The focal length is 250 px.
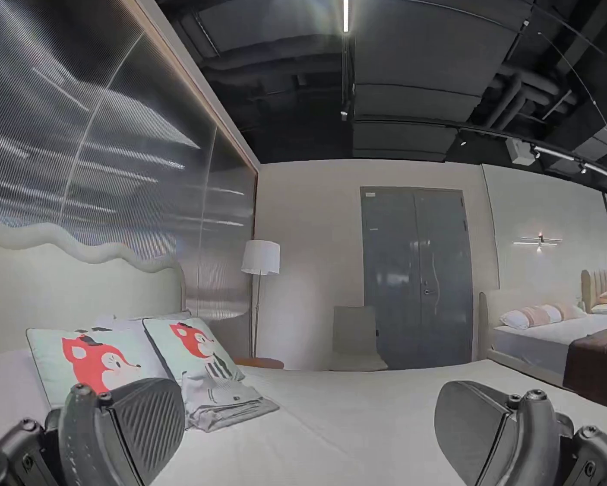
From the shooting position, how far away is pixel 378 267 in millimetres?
2830

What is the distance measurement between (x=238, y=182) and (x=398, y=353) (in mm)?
2750

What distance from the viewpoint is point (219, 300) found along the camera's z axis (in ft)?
7.003

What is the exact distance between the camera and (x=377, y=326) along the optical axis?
8.788 feet

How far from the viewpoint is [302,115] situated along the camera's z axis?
348.5cm

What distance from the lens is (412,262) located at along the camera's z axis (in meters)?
2.780

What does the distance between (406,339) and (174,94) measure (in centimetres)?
334.0

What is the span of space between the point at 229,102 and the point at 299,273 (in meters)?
2.777

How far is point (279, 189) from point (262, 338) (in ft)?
6.337

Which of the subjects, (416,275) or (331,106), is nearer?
(416,275)

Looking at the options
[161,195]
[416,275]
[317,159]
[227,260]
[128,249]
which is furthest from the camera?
[317,159]

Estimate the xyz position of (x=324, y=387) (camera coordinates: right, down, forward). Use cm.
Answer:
(9.3, 65.0, 97.4)

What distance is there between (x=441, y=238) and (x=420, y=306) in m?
0.897

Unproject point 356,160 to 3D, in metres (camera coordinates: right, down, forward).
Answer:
(0.708, -1.120, 3.166)

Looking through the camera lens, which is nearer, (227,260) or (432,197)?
(227,260)

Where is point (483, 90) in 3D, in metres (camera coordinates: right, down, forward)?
(1.672, -1.518, 1.628)

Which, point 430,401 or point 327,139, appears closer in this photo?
point 430,401

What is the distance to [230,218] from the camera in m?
2.490

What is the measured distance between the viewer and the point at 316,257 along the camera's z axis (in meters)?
2.957

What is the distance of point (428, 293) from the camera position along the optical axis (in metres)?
2.671

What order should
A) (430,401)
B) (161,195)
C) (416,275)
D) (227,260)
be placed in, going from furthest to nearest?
(416,275) > (227,260) > (161,195) > (430,401)

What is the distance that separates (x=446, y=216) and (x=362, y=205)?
1.128 m

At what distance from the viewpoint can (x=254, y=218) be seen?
3.193 metres
